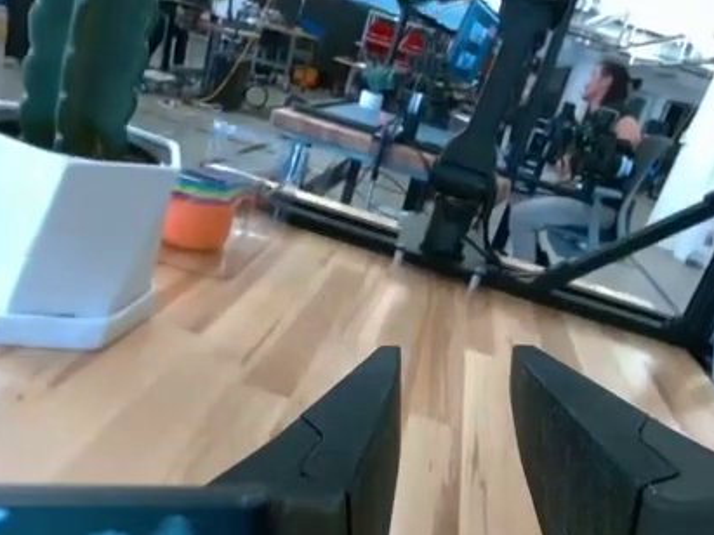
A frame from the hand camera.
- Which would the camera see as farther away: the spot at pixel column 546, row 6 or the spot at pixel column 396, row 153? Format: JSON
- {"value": "spot at pixel column 396, row 153"}
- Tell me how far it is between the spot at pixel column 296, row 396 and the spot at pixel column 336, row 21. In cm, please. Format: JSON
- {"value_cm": 481}
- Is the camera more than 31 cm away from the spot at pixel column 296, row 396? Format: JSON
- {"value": true}
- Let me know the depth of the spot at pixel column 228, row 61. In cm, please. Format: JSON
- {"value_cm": 493}
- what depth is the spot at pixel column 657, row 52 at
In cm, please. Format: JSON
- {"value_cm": 418}
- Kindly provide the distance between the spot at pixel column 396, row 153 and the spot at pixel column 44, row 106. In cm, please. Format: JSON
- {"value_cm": 145}
